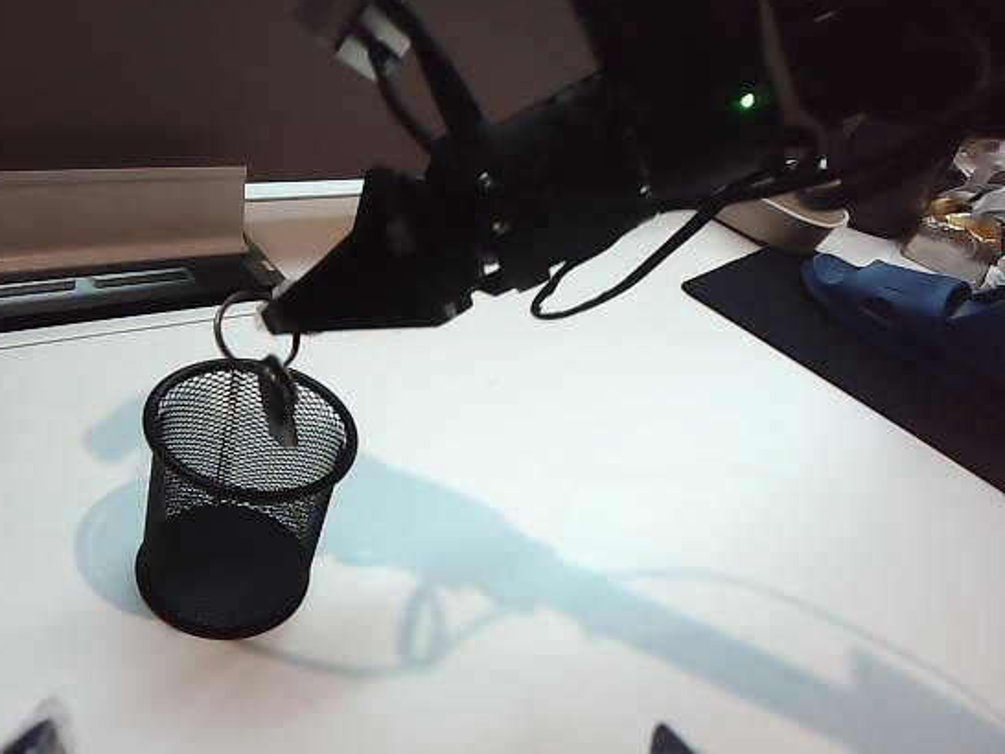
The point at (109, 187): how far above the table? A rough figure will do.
~2in
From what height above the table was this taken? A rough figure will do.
~13in
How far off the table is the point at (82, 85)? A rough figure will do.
~4in
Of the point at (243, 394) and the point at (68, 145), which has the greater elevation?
the point at (243, 394)
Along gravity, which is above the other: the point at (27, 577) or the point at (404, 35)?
the point at (404, 35)
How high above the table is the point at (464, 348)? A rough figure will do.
~0in
